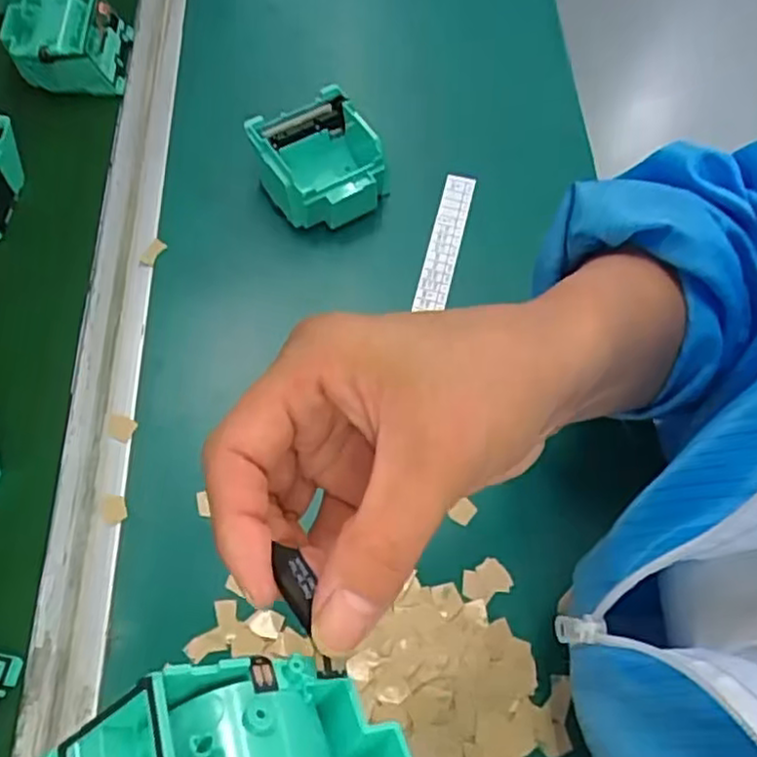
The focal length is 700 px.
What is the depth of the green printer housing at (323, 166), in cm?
46.3
